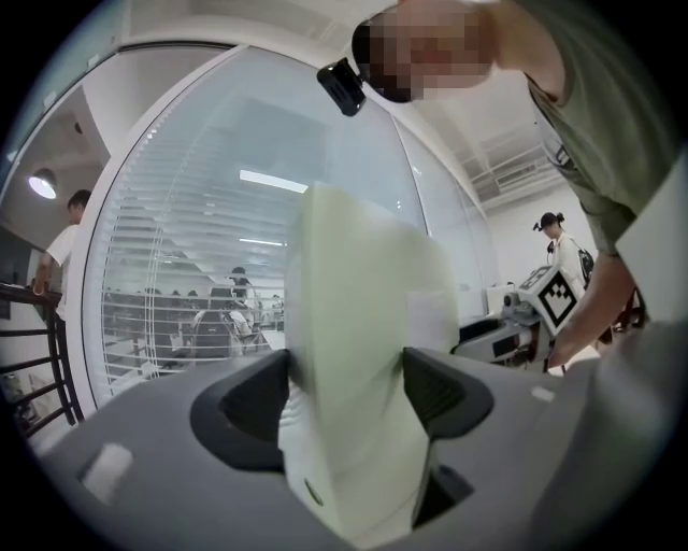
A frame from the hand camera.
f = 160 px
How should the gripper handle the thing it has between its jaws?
Keep a gentle, even grip on both sides so the pale green object doesn't get crushed or slip.
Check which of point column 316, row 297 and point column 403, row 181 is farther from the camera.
point column 403, row 181
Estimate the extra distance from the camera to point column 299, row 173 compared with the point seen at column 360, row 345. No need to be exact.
30 cm
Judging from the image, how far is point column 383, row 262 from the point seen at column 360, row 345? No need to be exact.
5 cm
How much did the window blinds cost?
The photo doesn't show what the blinds cost, so I can't tell.
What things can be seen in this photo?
There is a pale green object between dark gripper jaws, a glass partition with blinds, a black-and-white square marker on another device, ceiling lights and several people.
